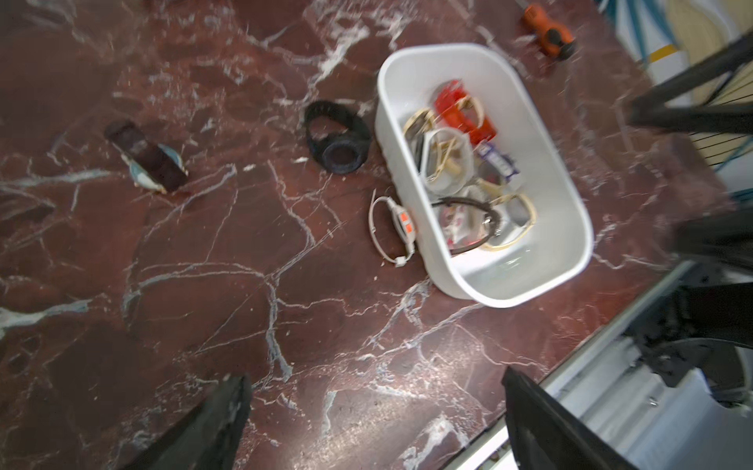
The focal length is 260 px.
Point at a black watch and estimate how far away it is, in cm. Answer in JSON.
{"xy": [338, 138], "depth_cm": 24.1}
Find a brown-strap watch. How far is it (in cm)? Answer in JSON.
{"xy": [146, 157], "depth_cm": 18.5}
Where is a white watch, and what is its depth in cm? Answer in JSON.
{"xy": [393, 227], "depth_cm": 27.7}
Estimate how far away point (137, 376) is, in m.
0.20
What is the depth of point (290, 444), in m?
0.21
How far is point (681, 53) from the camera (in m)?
0.47
